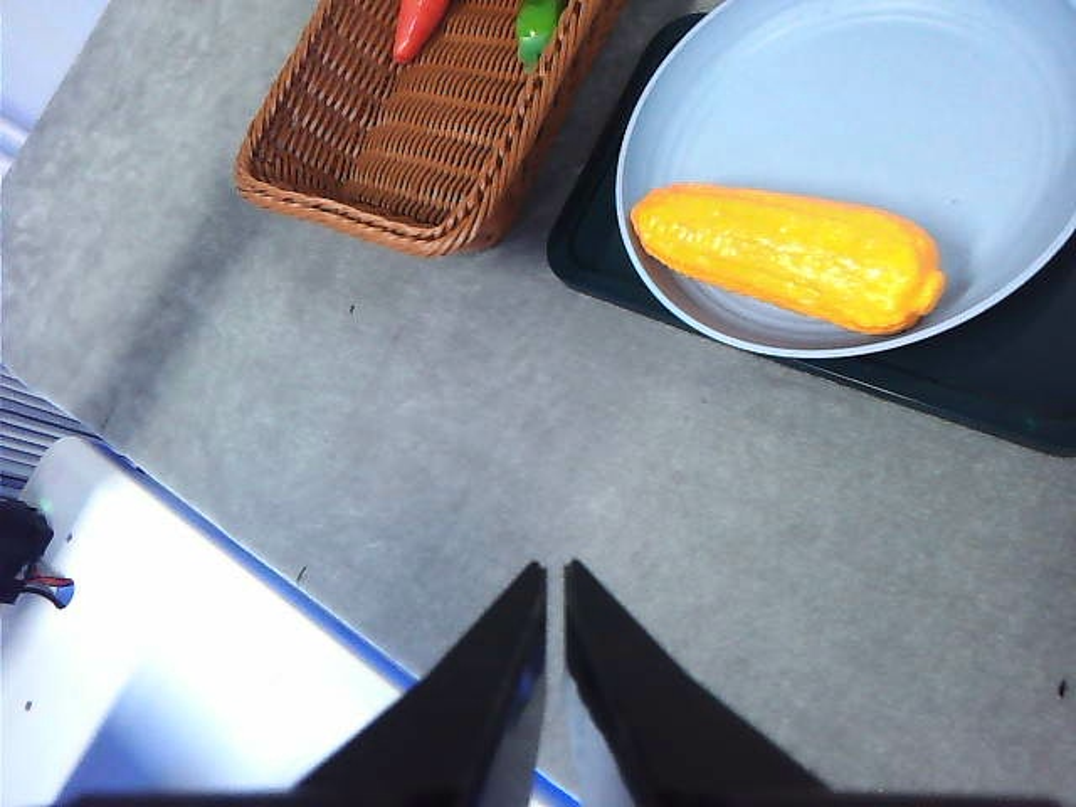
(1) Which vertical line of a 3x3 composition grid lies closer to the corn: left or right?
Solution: right
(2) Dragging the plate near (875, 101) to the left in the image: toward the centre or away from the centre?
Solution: toward the centre
